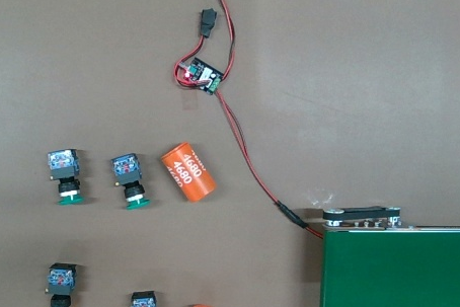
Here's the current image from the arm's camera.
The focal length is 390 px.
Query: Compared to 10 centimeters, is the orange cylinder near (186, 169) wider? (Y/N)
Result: N.
